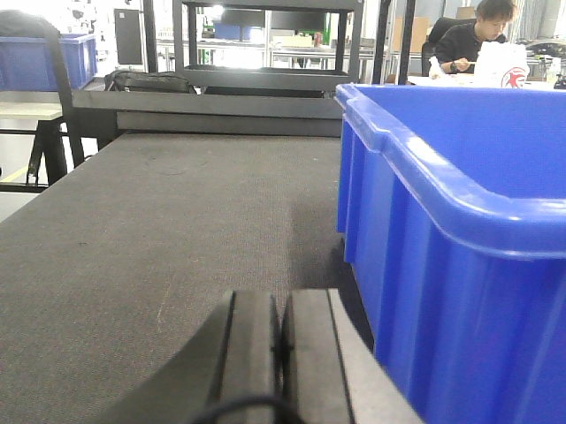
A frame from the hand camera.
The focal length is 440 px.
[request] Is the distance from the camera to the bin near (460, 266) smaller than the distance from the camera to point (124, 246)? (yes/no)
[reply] yes
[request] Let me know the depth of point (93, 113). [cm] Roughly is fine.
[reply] 93 centimeters
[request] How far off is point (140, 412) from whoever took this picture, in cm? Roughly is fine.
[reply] 6 centimeters
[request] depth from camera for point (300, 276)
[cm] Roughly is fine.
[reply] 43 centimeters
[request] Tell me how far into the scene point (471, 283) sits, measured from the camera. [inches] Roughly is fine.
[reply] 7 inches
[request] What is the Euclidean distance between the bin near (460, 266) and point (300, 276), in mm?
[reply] 260 millimeters
